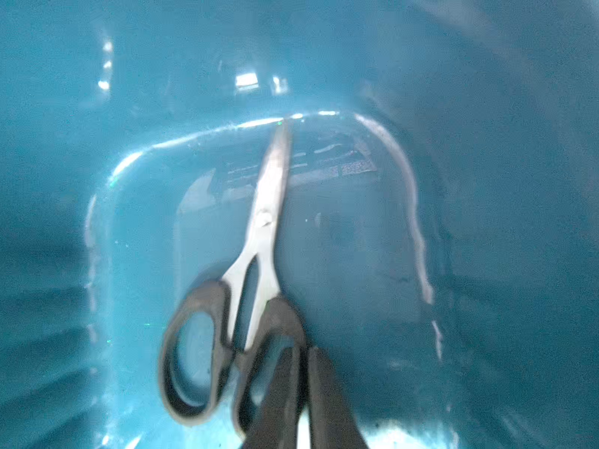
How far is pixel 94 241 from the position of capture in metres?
0.11

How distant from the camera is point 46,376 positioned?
96 mm

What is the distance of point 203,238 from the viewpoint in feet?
0.35

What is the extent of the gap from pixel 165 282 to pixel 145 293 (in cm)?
1.0

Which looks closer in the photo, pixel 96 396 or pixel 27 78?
pixel 27 78

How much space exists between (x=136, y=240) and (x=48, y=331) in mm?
43

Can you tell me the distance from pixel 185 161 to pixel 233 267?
47 mm

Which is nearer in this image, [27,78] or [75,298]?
[27,78]

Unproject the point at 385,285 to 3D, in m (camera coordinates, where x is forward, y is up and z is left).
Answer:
(0.098, -0.022, -0.033)

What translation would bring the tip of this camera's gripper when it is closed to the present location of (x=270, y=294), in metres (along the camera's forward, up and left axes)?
(0.007, 0.023, 0.014)

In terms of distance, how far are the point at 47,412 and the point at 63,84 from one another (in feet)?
0.36

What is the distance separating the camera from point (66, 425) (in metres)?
0.10

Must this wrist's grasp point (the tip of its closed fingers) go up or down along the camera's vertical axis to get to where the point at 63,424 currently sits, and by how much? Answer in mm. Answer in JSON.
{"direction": "down", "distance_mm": 23}

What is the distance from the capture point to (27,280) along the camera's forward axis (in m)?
0.09

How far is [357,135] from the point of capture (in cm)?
9.9

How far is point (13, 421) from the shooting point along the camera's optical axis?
0.09m

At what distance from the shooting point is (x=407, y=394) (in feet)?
0.31

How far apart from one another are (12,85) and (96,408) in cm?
11.6

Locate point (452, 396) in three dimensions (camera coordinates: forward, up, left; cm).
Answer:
(9.1, -5.8, -5.6)

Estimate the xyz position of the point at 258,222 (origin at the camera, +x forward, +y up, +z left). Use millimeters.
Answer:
(104, 1, 17)

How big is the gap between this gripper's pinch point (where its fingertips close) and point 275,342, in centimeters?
1.4

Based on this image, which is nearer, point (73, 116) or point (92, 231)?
point (73, 116)

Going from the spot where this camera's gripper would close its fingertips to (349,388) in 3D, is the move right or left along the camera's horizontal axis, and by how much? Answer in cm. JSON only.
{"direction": "right", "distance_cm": 1.8}

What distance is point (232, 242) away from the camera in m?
0.11

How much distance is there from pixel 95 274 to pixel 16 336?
0.03 m
